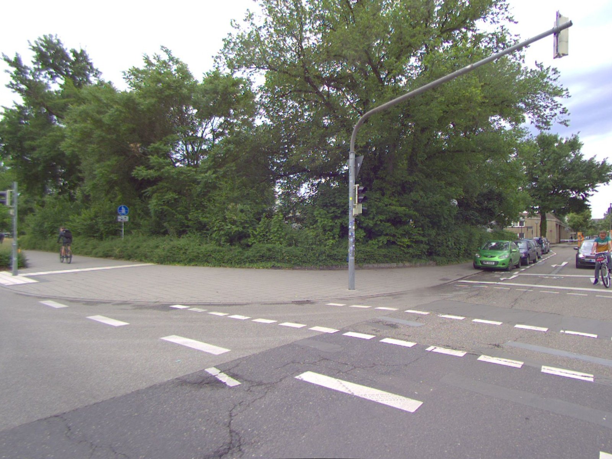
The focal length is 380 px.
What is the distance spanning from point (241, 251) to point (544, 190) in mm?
61959

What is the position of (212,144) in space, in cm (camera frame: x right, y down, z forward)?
(-510, -449, 2092)

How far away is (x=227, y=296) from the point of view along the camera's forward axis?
381 inches

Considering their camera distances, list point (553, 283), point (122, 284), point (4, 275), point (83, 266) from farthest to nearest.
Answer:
point (83, 266), point (4, 275), point (553, 283), point (122, 284)

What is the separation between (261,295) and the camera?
9860 millimetres

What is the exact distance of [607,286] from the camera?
11066 mm

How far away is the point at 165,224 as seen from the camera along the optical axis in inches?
847

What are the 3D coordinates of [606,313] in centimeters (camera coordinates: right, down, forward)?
(612, 164, 741)

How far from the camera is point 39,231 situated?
33681 mm

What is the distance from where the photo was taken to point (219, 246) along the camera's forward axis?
57.2ft

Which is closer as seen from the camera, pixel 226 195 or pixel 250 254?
pixel 250 254

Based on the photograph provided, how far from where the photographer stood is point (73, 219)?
97.5ft

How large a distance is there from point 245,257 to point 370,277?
6.04 metres

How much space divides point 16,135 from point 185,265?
26343 mm

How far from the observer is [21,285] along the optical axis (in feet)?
35.6

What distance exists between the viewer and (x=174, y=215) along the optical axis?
797 inches

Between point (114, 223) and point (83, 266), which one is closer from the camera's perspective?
point (83, 266)

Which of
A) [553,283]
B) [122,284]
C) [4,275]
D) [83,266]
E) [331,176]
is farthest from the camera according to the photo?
[331,176]

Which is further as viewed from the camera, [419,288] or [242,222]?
[242,222]

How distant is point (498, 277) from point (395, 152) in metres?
8.75

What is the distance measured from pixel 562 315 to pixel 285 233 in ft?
40.5

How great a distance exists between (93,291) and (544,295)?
11.9 metres

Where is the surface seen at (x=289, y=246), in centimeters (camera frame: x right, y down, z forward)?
(-75, 77, 1712)
